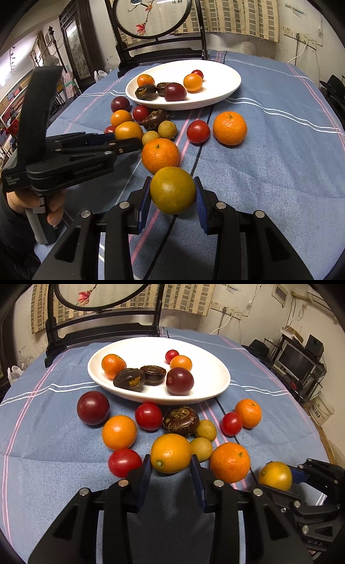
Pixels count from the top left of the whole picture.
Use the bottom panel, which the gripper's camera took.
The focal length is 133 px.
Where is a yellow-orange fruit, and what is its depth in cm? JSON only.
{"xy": [171, 453], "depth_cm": 10.1}
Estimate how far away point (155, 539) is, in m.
0.08
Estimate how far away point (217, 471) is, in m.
0.12
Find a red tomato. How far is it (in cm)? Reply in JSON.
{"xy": [124, 462], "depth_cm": 10.2}
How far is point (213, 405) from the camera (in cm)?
20.1
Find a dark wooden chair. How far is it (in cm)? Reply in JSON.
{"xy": [103, 330], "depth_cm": 28.3}
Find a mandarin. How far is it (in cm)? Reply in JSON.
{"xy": [229, 462], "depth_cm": 11.0}
